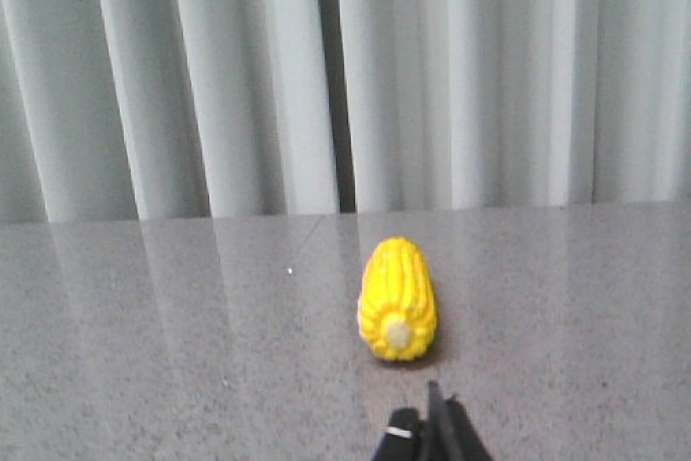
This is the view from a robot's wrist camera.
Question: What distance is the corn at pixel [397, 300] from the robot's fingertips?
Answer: Estimated at 29 cm.

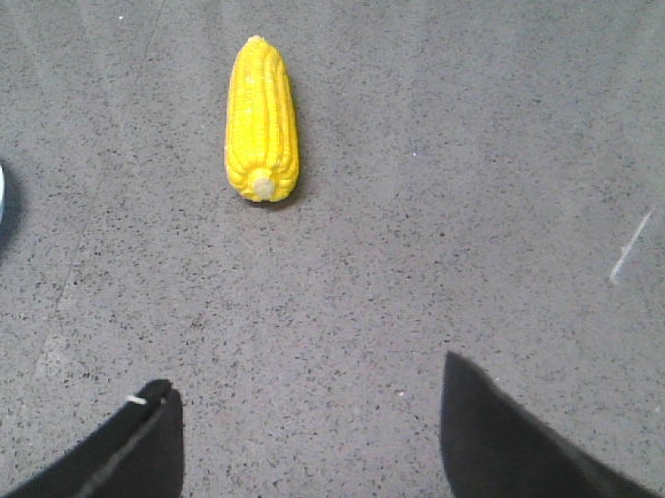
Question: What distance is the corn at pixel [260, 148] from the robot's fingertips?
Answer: Estimated at 27 cm.

